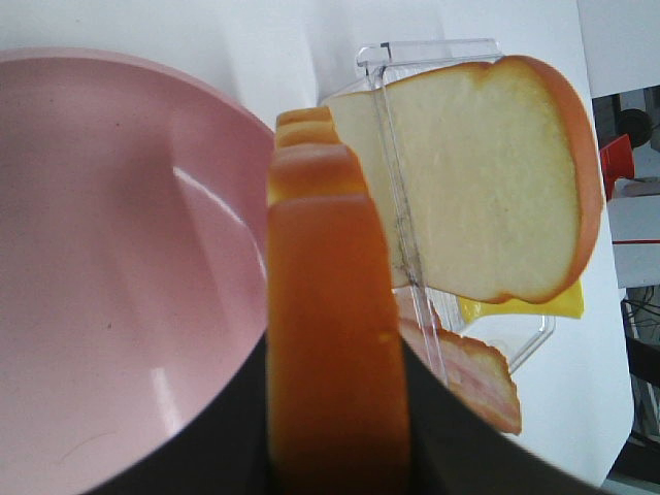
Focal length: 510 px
How far is the surface at (336, 198) away from the surface at (87, 124)?
1) 67 millimetres
2) 31 millimetres
3) 142 millimetres
4) 302 millimetres
3
How far is the surface at (395, 249) away from the surface at (253, 168)?
1) 42 millimetres
2) 84 millimetres
2
How far is the surface at (384, 140) away from the surface at (554, 143)?
1) 84 millimetres
2) 123 millimetres
1
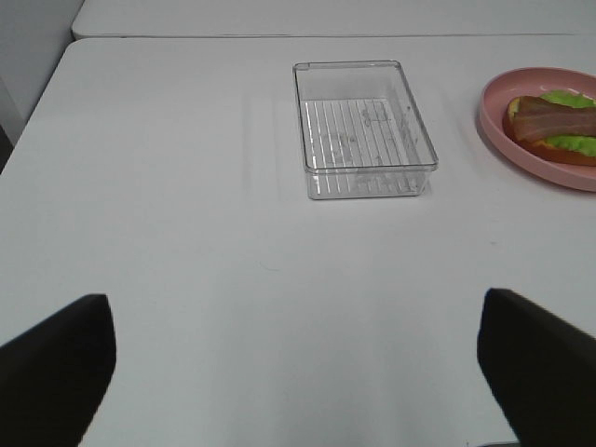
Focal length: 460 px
How far is the surface at (142, 143) away from the surface at (540, 184)?
1) 280 millimetres
2) 446 millimetres
2
How far is the surface at (561, 402) away from the surface at (47, 413)?
1) 100 millimetres
2) 25 millimetres
3) 50 millimetres
1
How far is the surface at (450, 366) away from the surface at (208, 318)?
1) 200 millimetres
2) 100 millimetres
3) 400 millimetres
1
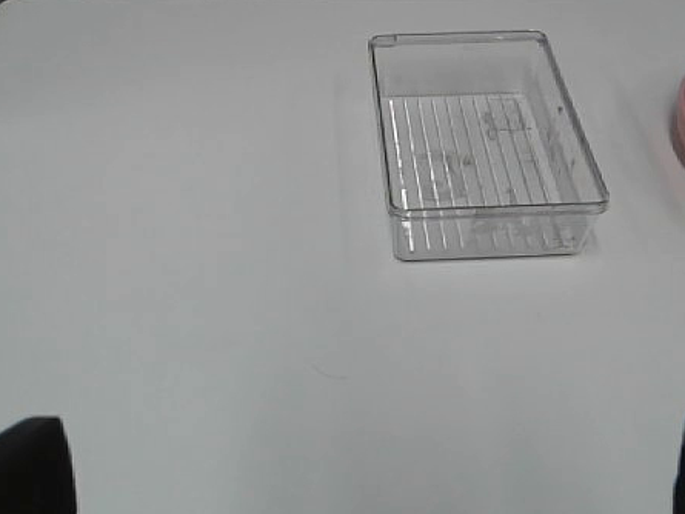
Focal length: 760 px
How far is the surface at (36, 322) away from the surface at (274, 116)?
1) 231 millimetres
2) 436 millimetres
3) 1550 millimetres
4) 822 millimetres
1
How far is the surface at (630, 23) away from the surface at (602, 479)?
1) 821 millimetres
2) 240 millimetres
3) 444 millimetres
4) 1517 millimetres
3
How far is the surface at (222, 243) away from the surface at (6, 248)?
1) 380 millimetres
2) 225 millimetres
3) 642 millimetres
4) 133 millimetres
4
